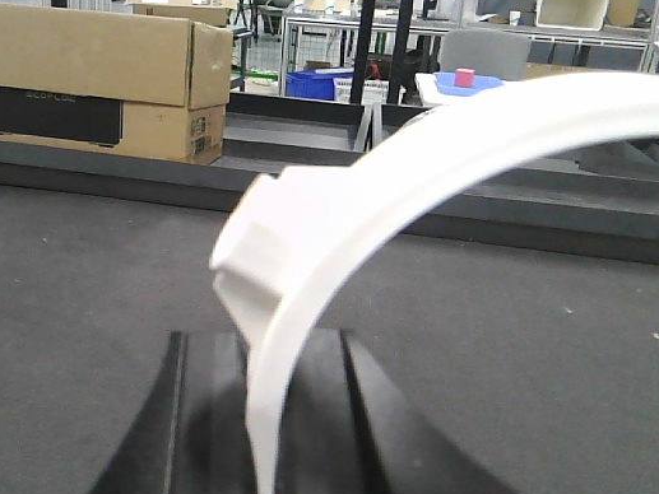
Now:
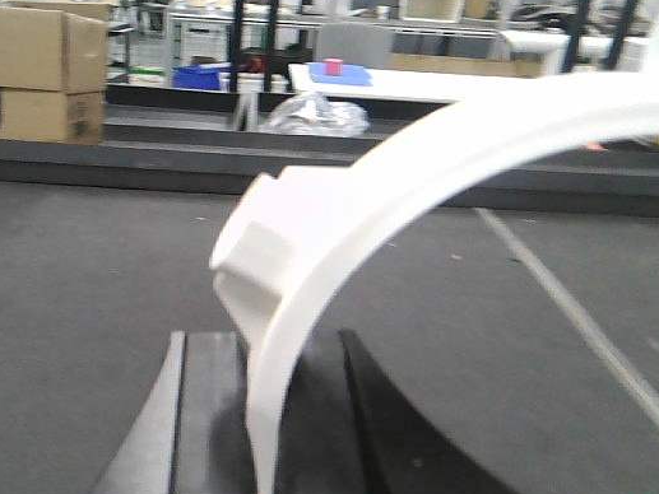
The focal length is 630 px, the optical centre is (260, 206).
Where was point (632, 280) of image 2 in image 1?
out of view
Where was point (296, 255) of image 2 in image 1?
moved
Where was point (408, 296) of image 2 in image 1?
[592, 381]
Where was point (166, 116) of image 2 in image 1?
[283, 128]
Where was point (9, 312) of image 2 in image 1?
[120, 361]
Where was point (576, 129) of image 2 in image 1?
moved
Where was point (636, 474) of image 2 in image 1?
out of view
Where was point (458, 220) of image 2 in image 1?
[641, 279]
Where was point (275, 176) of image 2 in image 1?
hidden
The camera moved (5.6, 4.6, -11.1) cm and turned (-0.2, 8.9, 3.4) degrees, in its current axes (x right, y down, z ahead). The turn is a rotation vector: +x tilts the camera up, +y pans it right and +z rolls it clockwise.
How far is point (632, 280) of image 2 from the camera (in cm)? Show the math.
Match in image 1: out of view, so can't triangulate
Depth ≈ 87.8 cm
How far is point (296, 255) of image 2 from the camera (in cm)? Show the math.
Match in image 1: it moved, so can't triangulate
Depth ≈ 8.7 cm
